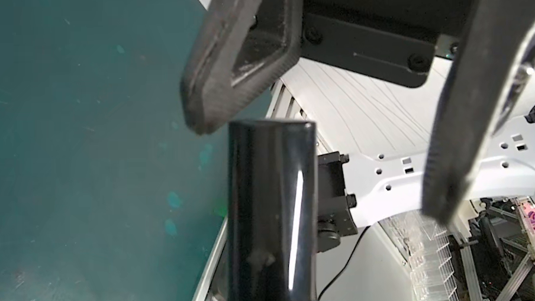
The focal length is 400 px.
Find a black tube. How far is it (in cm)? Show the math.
Location: (273, 170)
Endpoints: (228, 293), (315, 295)
Span in the image = √((315 − 228)² + (295 − 293)²) = 87 px
True span ≈ 1.7 cm
Depth = focal length × true span ÷ span in the image = 400 × 1.7 ÷ 87 = 7.8 cm
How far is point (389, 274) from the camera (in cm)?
80.0
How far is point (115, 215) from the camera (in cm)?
36.5
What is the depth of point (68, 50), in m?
0.394
